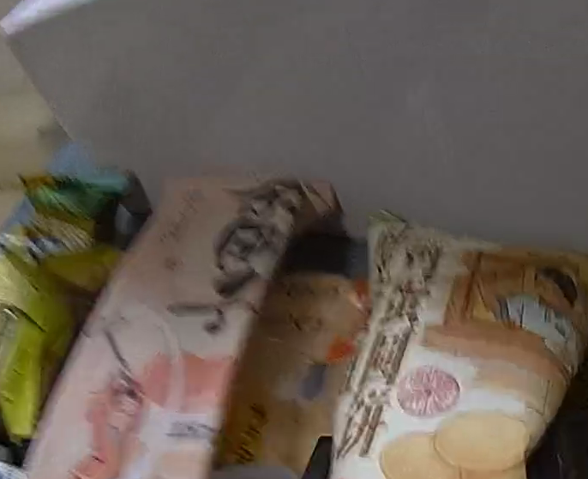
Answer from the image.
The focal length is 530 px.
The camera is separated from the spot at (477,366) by 9.2 centimeters.
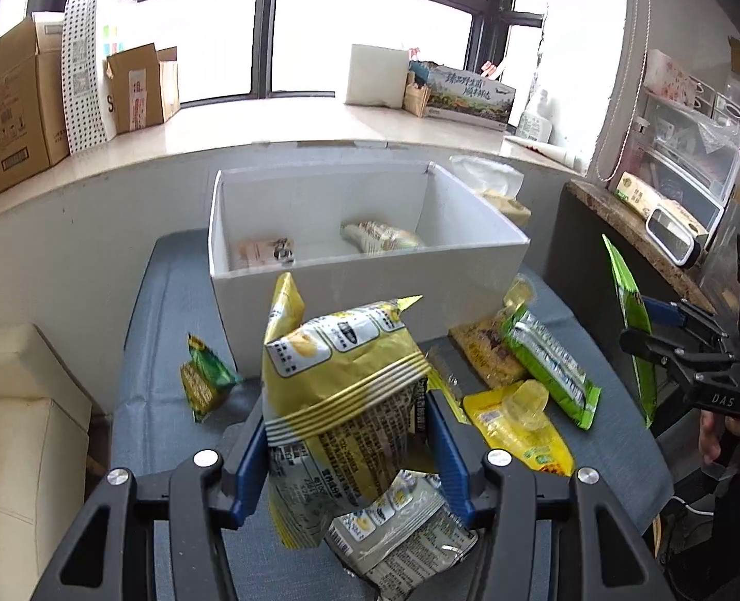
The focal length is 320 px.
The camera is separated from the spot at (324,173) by 37.3 centimeters.
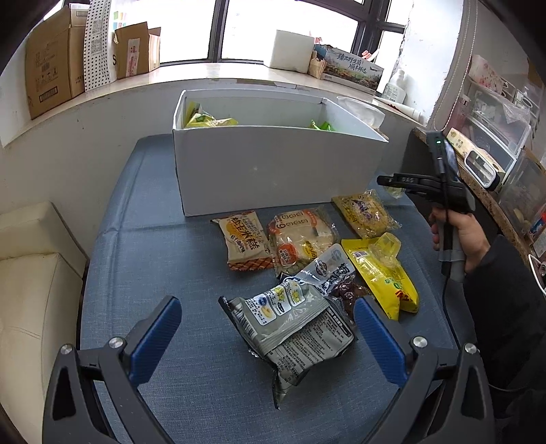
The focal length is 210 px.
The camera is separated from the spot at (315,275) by 22.7 centimeters.
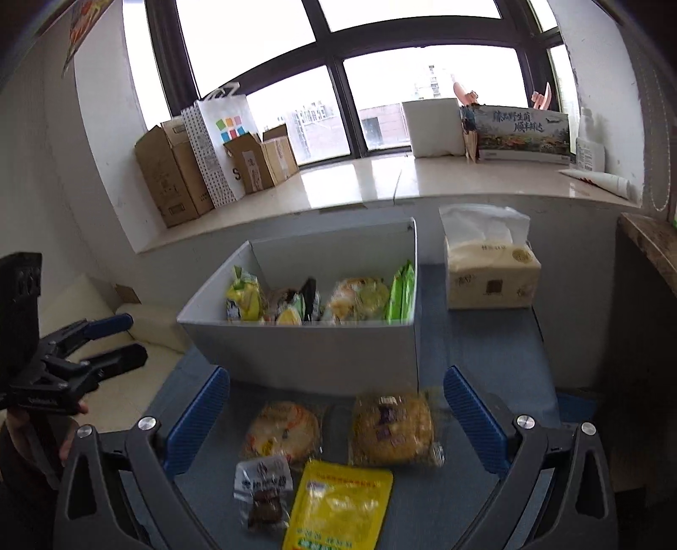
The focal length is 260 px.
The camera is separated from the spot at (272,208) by 56.4 centimeters.
